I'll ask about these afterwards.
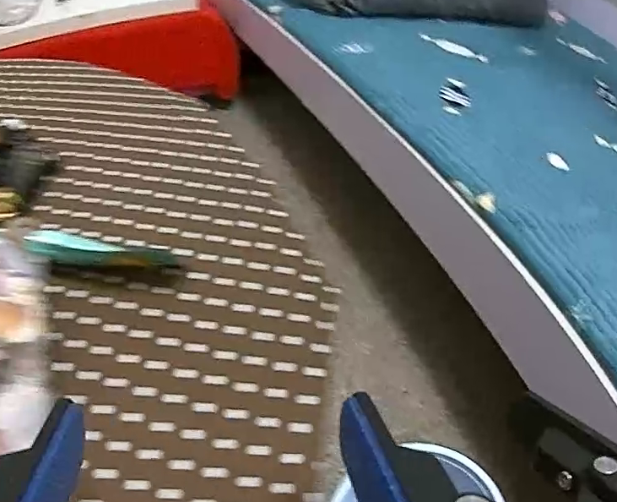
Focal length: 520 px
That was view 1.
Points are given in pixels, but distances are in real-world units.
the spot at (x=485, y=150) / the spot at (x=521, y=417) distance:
78.4 centimeters
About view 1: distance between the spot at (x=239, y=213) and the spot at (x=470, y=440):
85.8 centimeters
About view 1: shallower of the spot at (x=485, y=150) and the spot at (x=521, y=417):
the spot at (x=521, y=417)
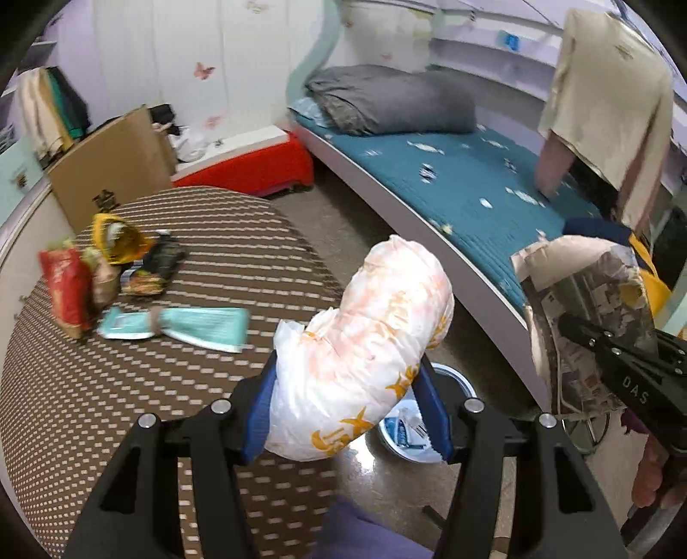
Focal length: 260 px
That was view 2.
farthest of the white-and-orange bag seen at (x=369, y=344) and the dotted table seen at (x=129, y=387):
the dotted table
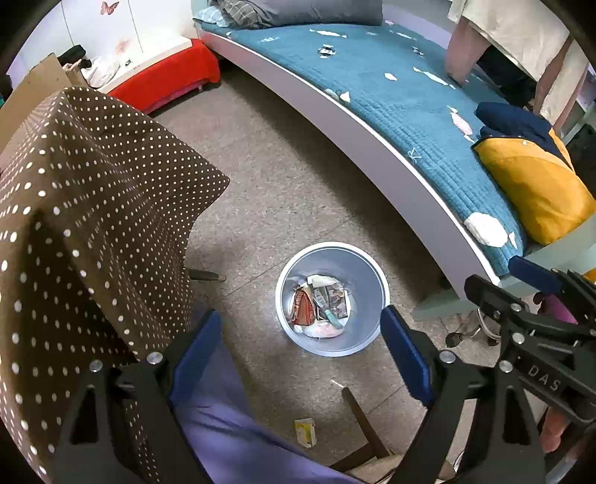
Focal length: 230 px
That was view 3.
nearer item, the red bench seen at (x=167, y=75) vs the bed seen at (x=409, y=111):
the bed
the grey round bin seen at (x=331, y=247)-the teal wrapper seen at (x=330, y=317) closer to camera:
the grey round bin
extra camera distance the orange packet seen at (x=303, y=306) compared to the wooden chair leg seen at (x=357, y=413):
19.4 centimeters
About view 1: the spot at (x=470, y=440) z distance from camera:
93.4 centimeters
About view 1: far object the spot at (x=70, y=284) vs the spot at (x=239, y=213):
the spot at (x=239, y=213)
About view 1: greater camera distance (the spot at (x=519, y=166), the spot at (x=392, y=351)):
the spot at (x=392, y=351)
